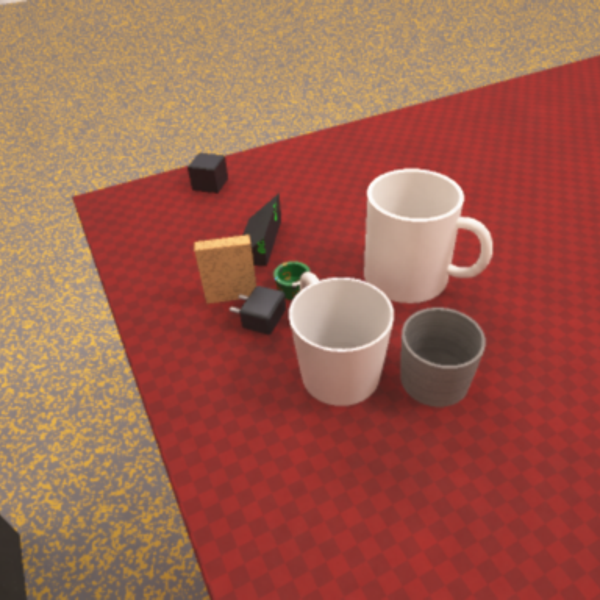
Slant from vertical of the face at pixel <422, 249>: 0 degrees
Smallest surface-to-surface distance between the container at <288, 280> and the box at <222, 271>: 0.8 inches
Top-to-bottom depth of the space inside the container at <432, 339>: 1.9 inches
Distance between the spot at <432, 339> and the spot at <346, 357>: 4.4 inches
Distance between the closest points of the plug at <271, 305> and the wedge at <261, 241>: 2.2 inches
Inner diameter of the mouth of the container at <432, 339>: 2.4 inches
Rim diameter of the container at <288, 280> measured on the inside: 1.2 inches
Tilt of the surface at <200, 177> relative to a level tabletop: 90 degrees
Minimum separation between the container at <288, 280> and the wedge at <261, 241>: 1.2 inches
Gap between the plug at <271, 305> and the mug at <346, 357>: 0.9 inches
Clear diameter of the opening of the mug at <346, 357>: 3.1 inches
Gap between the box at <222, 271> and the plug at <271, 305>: 0.3 inches
